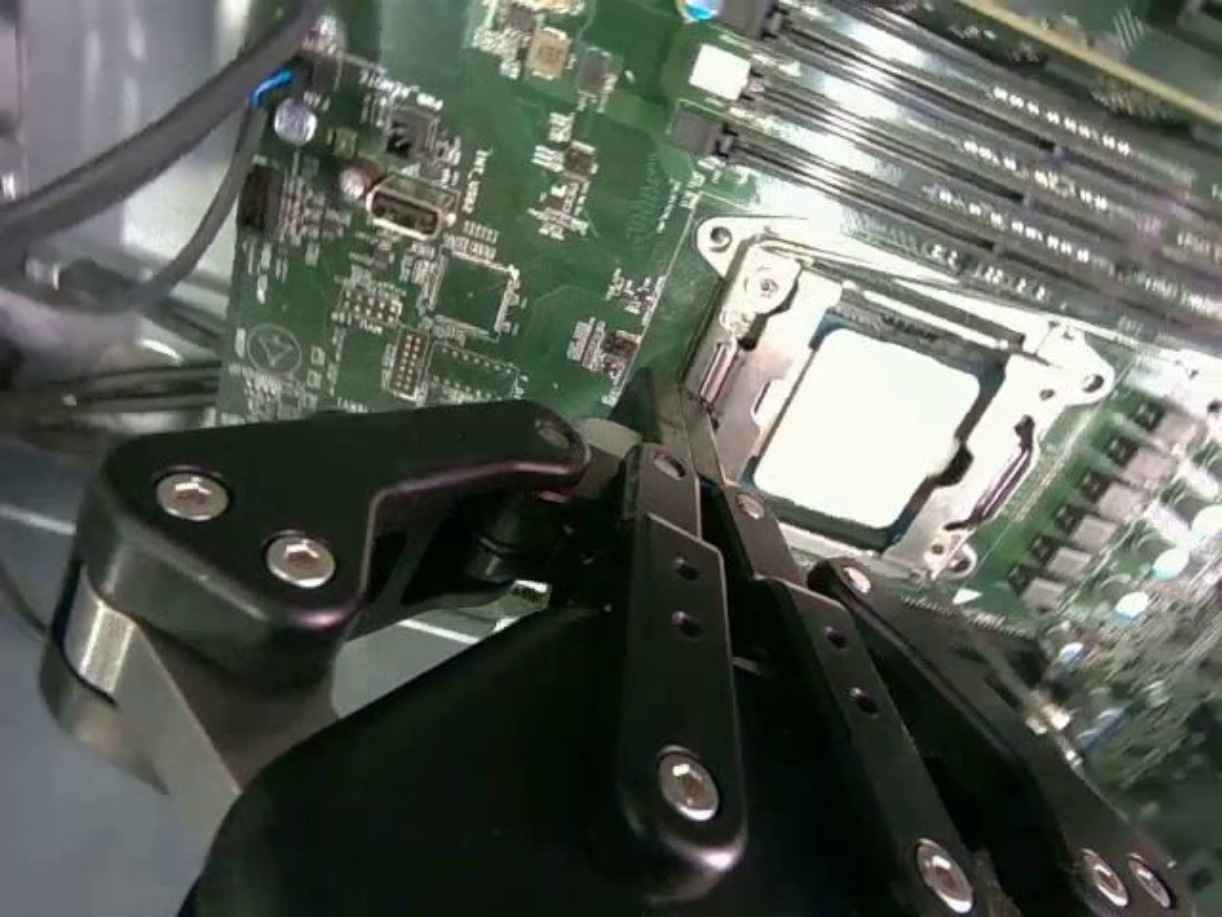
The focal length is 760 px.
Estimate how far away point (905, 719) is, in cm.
10.8
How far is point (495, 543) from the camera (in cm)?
11.0
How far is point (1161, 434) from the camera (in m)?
0.176
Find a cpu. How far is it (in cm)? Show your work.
Position in the image: (869, 430)
Endpoints: (830, 517), (899, 345)
Size in pixels = √((899 − 830)² + (517 − 345)²) = 185 px
Physical size ≈ 4.5 cm
Depth = focal length × physical size / size in pixels = 760 × 4.5 / 185 = 18.5 cm
